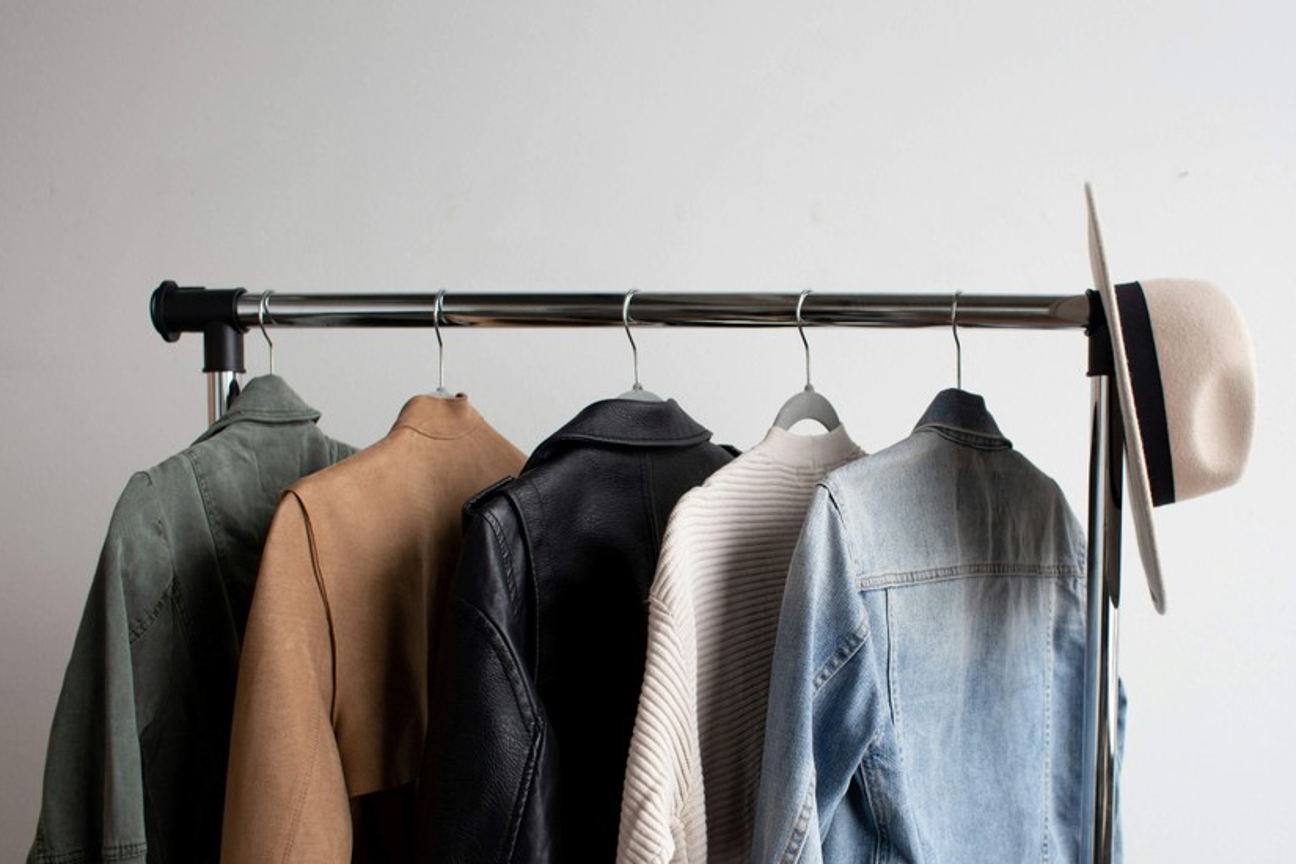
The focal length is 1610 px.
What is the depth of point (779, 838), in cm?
125.8
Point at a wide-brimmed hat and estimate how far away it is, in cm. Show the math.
Position in the image: (1174, 390)
Edges: (1086, 184), (1163, 608)
Apparent size = √((1163 − 1086)² + (608 − 184)²) = 431 px
True size ≈ 34.5 cm
Depth = focal length × true size / apparent size = 1610 × 34.5 / 431 = 128.9 cm
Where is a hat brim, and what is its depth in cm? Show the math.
Position in the image: (1128, 412)
Edges: (1086, 184), (1160, 611)
Apparent size = √((1160 − 1086)² + (611 − 184)²) = 433 px
True size ≈ 33.9 cm
Depth = focal length × true size / apparent size = 1610 × 33.9 / 433 = 126.0 cm
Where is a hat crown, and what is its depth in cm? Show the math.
Position in the image: (1202, 382)
Edges: (1191, 280), (1215, 489)
Apparent size = √((1215 − 1191)² + (489 − 280)²) = 210 px
True size ≈ 16.8 cm
Depth = focal length × true size / apparent size = 1610 × 16.8 / 210 = 128.8 cm
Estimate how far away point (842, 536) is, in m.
1.321
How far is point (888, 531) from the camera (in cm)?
136.7
